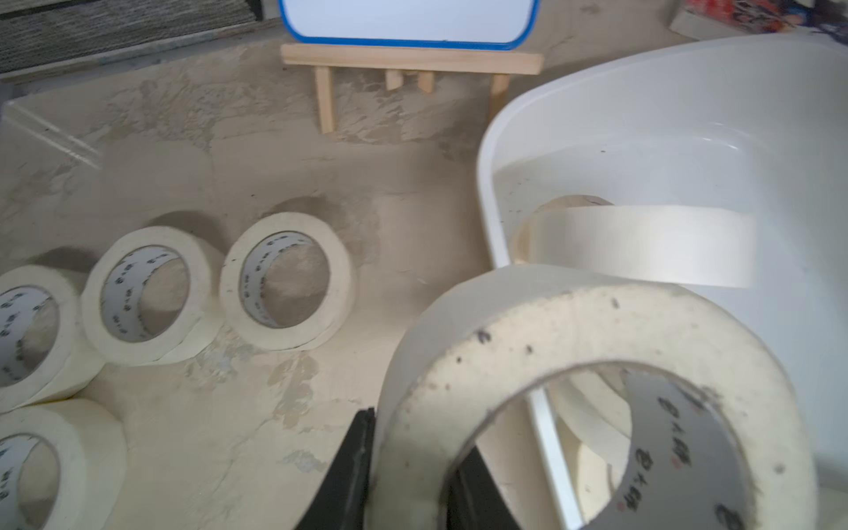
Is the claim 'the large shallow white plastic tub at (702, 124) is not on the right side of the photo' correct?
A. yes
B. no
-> B
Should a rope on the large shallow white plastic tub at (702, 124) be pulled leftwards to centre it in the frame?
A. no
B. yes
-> B
